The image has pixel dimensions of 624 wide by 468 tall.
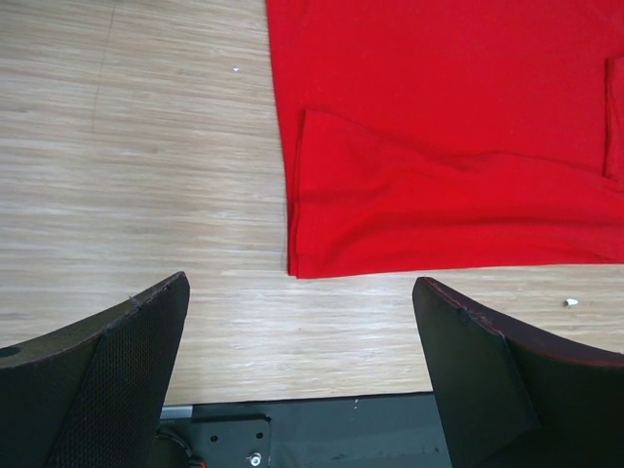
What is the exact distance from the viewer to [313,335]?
36.3cm

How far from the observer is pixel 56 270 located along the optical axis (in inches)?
12.15

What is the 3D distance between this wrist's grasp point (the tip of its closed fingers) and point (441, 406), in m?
0.064

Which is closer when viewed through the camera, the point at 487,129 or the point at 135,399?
the point at 135,399

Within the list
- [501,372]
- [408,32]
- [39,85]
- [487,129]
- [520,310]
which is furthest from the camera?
[520,310]

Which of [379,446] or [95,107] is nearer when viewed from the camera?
[95,107]

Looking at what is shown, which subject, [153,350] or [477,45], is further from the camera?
[477,45]

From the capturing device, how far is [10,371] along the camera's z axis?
5.9cm

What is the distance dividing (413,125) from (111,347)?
0.345 meters

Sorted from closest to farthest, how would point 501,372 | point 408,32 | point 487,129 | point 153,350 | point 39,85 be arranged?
point 501,372 < point 153,350 < point 39,85 < point 408,32 < point 487,129

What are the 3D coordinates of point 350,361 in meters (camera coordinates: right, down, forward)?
(0.037, 0.122, 0.373)

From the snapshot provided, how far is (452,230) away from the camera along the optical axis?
0.385m

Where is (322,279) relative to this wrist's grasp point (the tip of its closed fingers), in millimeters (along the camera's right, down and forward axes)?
(12, 22, 213)

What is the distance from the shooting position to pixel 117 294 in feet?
1.051

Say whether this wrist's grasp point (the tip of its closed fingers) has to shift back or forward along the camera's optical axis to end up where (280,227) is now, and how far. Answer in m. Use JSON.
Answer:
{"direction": "forward", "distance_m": 0.201}

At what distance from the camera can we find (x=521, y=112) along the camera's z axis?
1.310 feet

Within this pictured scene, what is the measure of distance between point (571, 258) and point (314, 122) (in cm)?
32.6

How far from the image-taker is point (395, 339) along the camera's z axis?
38.3cm

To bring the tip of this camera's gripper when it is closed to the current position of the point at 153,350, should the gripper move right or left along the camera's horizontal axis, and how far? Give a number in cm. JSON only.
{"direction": "left", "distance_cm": 4.4}

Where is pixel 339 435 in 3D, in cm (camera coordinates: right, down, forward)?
(2.6, 19.4, 37.1)

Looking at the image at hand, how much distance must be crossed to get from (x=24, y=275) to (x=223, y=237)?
6.26 inches

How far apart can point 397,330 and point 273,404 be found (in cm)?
13.9

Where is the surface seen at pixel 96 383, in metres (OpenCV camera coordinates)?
(-0.047, 0.032, 0.082)

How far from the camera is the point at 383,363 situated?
1.250ft

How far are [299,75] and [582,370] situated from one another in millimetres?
334

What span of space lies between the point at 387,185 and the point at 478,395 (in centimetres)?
28.6

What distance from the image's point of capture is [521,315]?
417mm
